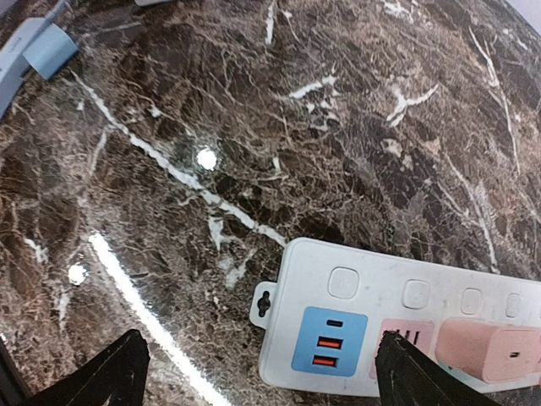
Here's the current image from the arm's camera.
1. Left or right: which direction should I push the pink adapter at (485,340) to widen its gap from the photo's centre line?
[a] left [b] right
[b] right
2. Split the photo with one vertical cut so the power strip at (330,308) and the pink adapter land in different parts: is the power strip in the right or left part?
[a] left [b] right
[a] left
